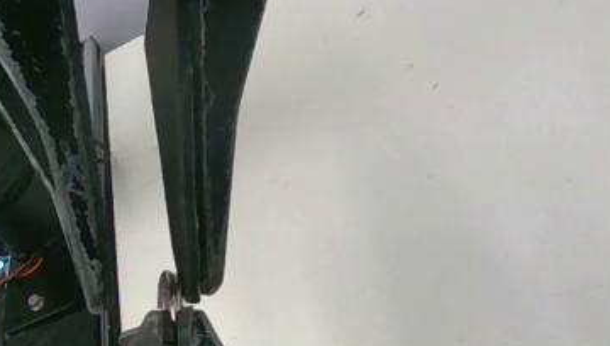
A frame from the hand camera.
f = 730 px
measured depth of the spot at <214, 307> = 493 millimetres
measured depth of the spot at <456, 319> = 424 millimetres
measured depth of the spot at <348, 119> = 577 millimetres
measured depth of the spot at <356, 239> = 491 millimetres
